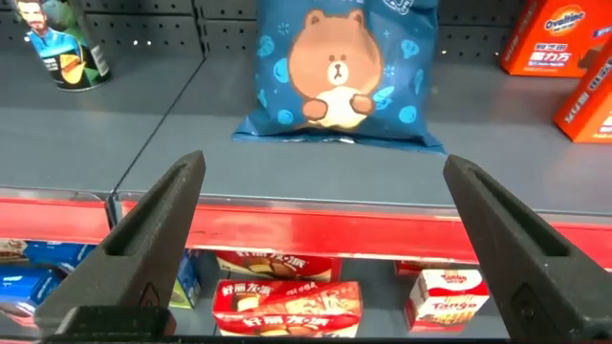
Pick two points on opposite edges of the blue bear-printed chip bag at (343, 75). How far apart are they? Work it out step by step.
Real span ≈ 16.7 cm
Endpoints: (255, 75), (428, 75)
Span in pixels = 428 − 255 = 173 px
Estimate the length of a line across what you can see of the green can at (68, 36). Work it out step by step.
Real span ≈ 6.1 cm
Endpoints: (37, 51), (88, 28)
Span in pixels = √((88 − 37)² + (51 − 28)²) = 56 px
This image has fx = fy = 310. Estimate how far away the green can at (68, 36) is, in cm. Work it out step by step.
Depth = focal length × real span / span in pixels = 310 × 6.1 / 56 = 33.8 cm
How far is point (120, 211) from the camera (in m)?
0.269
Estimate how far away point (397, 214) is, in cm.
25.7
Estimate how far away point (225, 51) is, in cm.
47.4
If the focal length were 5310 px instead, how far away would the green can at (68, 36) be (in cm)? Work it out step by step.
Depth = focal length × real span / span in pixels = 5310 × 6.1 / 56 = 578.4 cm
